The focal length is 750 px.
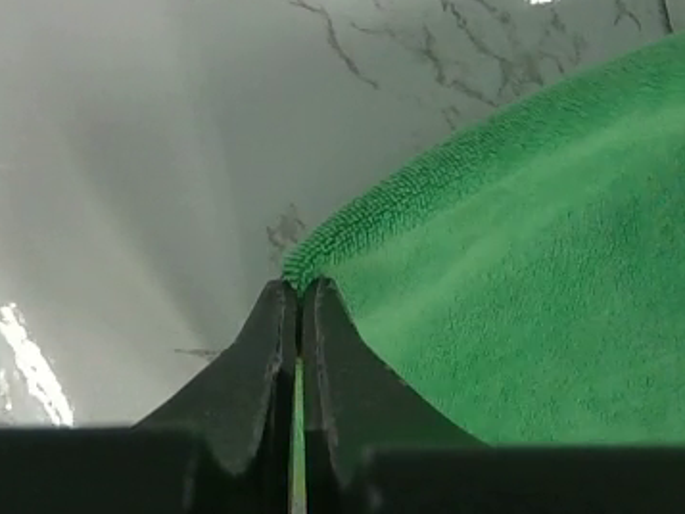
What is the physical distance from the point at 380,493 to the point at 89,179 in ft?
0.626

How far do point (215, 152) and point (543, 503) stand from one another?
19.6 cm

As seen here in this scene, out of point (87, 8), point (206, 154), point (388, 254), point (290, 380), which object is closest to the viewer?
point (290, 380)

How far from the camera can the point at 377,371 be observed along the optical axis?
0.097 metres

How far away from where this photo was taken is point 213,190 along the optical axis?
0.222 meters

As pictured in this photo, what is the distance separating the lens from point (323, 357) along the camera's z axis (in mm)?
101

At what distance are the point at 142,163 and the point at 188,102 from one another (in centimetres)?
2.2

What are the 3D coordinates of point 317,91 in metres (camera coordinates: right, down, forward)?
(-0.008, -0.050, 0.224)

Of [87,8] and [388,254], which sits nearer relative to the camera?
[388,254]

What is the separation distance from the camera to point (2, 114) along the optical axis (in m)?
0.195

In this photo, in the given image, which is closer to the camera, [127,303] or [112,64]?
[112,64]

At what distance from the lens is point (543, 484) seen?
0.034m

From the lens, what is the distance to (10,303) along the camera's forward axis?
21.0 centimetres

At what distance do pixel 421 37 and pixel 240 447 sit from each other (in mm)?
185

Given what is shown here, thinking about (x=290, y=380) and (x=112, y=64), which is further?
(x=112, y=64)

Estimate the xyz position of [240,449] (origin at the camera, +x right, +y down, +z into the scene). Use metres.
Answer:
(-0.009, 0.018, 0.070)

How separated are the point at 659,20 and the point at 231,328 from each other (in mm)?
182

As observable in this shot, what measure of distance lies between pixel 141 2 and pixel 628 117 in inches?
5.26

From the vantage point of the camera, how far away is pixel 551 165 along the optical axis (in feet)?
0.618

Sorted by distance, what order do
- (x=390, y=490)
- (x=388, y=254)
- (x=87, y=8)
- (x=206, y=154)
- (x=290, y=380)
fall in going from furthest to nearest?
1. (x=206, y=154)
2. (x=87, y=8)
3. (x=388, y=254)
4. (x=290, y=380)
5. (x=390, y=490)

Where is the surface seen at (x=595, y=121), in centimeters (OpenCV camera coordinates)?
(6.3, -3.4, 18.8)

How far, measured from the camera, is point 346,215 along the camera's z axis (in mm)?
151

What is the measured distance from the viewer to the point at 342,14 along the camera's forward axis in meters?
0.220
